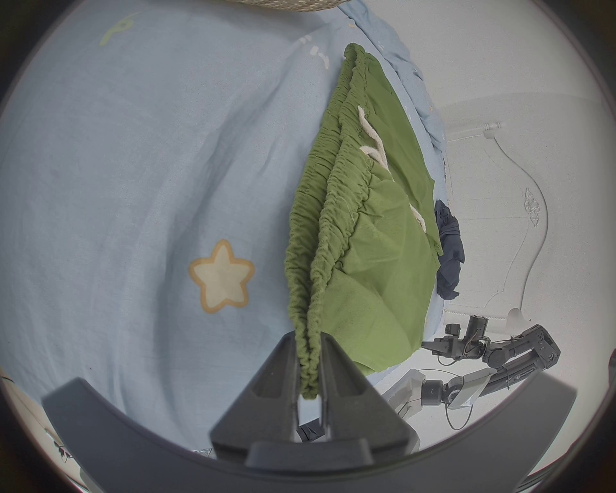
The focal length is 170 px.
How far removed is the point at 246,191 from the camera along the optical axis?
0.089m

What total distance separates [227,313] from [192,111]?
113mm

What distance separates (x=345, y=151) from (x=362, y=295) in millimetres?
102

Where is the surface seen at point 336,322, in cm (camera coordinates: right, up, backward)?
(1.9, -4.9, -10.3)

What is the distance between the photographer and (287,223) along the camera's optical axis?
10.7 cm

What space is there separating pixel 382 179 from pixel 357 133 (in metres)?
0.051

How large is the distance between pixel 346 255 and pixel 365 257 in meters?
0.018

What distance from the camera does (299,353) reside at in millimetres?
68

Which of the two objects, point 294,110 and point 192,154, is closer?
point 192,154

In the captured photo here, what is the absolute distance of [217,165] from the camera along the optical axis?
0.077 meters

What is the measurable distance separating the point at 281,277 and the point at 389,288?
0.117 m

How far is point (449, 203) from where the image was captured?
2.745 ft

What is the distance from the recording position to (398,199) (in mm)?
119

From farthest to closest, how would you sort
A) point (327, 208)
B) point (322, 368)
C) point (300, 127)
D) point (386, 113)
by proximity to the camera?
point (386, 113) > point (300, 127) > point (327, 208) > point (322, 368)

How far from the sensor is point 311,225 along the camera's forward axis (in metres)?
0.097

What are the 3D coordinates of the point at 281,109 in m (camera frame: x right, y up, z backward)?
(-0.020, 0.101, -0.100)

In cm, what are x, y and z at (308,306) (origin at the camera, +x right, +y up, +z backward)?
(0.0, -3.0, -8.3)

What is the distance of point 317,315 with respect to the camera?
0.078m

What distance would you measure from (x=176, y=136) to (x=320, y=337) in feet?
0.409

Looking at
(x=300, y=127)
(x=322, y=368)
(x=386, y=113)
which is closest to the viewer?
(x=322, y=368)

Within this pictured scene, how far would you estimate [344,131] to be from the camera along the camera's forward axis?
119mm

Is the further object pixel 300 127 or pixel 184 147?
pixel 300 127
